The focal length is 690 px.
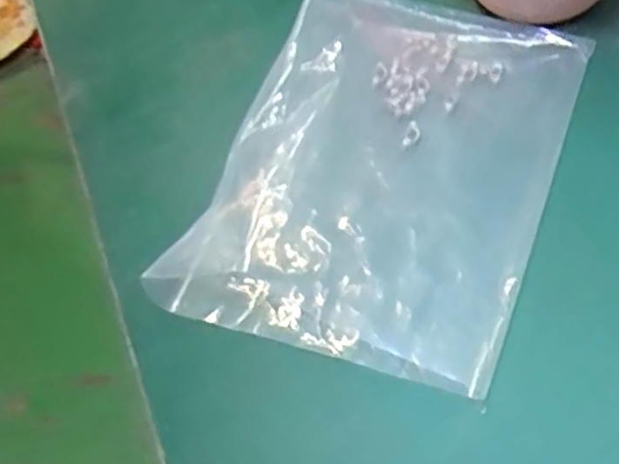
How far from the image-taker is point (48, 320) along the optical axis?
1.455 meters

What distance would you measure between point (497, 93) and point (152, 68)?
0.867ft

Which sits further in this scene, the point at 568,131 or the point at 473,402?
the point at 568,131

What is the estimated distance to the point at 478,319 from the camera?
37.2cm

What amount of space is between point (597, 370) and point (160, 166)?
0.328 meters

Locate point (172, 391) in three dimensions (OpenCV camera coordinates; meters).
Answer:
(-0.072, 0.087, 0.385)

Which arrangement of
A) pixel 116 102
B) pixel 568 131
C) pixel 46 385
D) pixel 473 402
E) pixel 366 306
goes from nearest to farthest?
pixel 473 402 < pixel 366 306 < pixel 568 131 < pixel 116 102 < pixel 46 385

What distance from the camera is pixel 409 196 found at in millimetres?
435

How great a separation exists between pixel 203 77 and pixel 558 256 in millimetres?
302

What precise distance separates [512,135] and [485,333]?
0.479ft

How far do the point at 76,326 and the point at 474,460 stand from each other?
3.973 ft

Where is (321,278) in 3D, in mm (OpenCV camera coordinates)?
(8, 28, 413)

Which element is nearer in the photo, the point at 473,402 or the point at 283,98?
the point at 473,402

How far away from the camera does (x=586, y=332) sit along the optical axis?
13.94 inches

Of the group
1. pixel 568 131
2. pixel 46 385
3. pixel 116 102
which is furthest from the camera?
pixel 46 385

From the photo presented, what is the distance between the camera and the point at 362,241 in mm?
423

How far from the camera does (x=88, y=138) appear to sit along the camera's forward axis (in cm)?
52.6

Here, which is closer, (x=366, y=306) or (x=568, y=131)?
(x=366, y=306)

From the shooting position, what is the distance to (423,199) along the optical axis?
0.430 metres

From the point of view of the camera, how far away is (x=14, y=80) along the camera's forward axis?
1.918 m

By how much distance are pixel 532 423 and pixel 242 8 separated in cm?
40.0

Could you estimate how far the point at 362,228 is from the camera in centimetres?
42.8

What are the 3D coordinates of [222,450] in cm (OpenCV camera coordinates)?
(-4.4, 11.3, 36.2)
